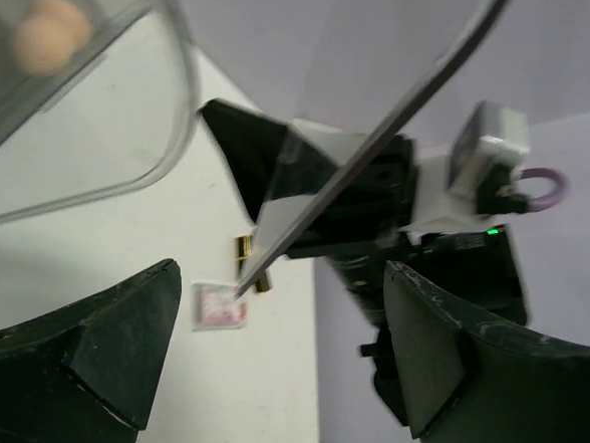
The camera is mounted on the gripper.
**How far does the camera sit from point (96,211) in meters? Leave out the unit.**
0.422

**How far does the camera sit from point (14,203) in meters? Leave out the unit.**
0.347

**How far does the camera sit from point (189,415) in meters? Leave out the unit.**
0.495

